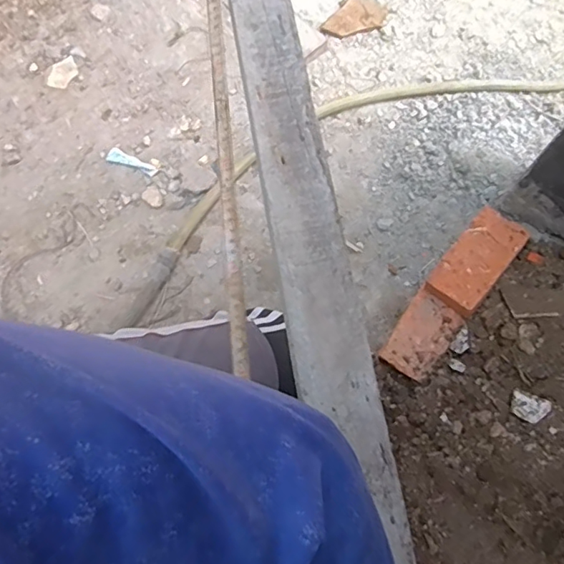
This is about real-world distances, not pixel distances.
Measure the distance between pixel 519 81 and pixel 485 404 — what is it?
2.198 feet

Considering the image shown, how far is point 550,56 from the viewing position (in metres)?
1.053

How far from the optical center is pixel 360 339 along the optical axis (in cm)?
39.7

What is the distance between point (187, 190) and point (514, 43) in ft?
2.459

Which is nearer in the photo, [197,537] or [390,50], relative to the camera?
[197,537]

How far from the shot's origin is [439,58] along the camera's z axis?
1.027 meters

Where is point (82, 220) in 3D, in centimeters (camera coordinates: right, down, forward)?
(-34.1, -10.6, 89.4)

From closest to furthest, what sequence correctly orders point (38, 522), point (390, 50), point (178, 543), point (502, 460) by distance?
point (38, 522)
point (178, 543)
point (502, 460)
point (390, 50)

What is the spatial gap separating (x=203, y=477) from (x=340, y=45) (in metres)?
1.011

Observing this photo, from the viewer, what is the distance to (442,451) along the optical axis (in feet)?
2.204

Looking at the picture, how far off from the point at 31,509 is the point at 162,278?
0.725 metres

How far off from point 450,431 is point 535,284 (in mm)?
243

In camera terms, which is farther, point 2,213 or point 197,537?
point 2,213

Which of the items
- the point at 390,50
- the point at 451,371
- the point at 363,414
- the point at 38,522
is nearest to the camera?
the point at 38,522

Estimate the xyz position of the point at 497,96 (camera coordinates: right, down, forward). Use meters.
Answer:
(0.411, -0.354, 0.968)

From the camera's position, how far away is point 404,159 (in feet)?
3.007

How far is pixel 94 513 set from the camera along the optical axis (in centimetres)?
13.2

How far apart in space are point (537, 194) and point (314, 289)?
1.555 feet

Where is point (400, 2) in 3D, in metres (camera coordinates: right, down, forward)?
(0.251, -0.591, 1.072)

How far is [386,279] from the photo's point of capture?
0.831 metres

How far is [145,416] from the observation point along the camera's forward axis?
5.58 inches

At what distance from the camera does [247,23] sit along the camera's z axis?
1.541 feet

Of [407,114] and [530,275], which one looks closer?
[530,275]
